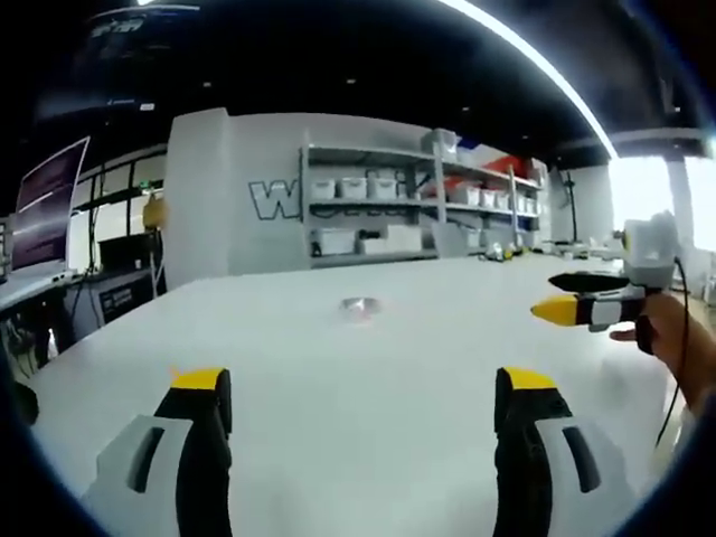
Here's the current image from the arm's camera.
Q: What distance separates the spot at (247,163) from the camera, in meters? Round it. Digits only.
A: 2.47
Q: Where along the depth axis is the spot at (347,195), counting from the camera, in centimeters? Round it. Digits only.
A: 249
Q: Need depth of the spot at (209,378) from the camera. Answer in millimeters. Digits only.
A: 80
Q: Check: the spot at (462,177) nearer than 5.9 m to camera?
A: Yes.
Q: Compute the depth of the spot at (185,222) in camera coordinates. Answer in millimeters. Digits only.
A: 2115
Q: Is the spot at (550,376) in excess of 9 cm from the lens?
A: Yes.
